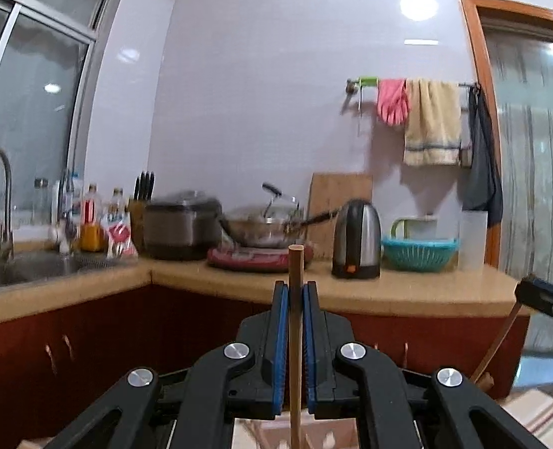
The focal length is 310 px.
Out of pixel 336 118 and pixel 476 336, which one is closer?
pixel 476 336

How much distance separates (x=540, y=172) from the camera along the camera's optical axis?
1104 mm

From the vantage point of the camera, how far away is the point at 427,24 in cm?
109.6

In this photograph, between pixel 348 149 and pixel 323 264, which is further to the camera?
pixel 348 149

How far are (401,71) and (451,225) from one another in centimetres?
70.1

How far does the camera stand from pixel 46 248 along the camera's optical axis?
3.334 ft

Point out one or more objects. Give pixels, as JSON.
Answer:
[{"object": "wooden chopstick", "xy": [296, 373]}]

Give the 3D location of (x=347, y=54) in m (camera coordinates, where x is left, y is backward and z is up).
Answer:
(-0.314, -1.234, 0.777)

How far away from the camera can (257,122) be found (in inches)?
54.87

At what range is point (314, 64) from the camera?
129.1 cm

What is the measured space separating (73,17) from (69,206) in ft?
3.55

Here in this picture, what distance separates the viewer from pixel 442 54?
1.08 metres

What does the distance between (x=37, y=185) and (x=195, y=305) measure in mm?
883

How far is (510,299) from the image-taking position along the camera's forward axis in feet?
1.89

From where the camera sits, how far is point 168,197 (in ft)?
3.61

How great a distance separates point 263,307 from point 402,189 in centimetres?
76.4

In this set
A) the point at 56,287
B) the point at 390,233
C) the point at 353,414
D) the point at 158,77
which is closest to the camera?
the point at 353,414

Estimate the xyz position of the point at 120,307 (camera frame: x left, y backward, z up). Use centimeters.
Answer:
(45.0, -78.8, -23.9)
